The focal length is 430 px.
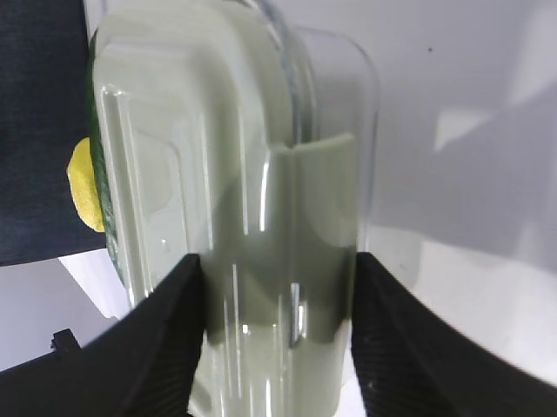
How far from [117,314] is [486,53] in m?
0.473

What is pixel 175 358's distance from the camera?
84 mm

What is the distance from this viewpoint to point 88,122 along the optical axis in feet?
1.167

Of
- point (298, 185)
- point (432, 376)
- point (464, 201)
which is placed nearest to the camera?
point (432, 376)

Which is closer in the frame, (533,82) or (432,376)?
(432,376)

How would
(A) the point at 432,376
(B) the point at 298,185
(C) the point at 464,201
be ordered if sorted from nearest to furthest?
(A) the point at 432,376
(B) the point at 298,185
(C) the point at 464,201

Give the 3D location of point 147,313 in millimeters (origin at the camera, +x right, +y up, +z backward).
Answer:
(-26, -24, -86)

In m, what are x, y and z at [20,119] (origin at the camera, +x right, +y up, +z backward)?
(-0.190, 0.054, -0.316)

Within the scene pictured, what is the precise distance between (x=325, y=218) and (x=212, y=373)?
0.061 meters

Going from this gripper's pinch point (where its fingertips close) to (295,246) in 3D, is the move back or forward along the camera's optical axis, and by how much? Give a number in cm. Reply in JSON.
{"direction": "back", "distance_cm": 2.5}

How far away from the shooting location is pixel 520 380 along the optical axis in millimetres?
64

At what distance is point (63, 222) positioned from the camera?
14.47 inches

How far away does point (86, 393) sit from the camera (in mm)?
60

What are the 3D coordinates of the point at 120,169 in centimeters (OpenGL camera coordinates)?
(-5.5, 0.8, -14.8)

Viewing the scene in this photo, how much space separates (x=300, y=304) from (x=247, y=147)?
0.040 metres

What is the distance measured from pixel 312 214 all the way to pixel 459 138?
53mm

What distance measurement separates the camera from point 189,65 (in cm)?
9.6

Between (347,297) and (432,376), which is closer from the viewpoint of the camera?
(432,376)

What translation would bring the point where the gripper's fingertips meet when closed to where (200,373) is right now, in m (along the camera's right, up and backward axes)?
(-0.023, -0.028, -0.007)

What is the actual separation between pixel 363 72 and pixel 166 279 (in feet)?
0.288

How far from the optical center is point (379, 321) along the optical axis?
0.090 metres

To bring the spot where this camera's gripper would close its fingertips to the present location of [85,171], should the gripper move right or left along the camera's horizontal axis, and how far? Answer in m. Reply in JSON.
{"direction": "left", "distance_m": 0.128}

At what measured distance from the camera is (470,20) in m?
0.108

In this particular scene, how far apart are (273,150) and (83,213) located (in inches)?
9.92

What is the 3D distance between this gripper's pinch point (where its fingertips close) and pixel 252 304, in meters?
0.017

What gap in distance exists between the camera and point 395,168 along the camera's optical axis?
138mm

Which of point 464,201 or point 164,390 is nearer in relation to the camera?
point 164,390
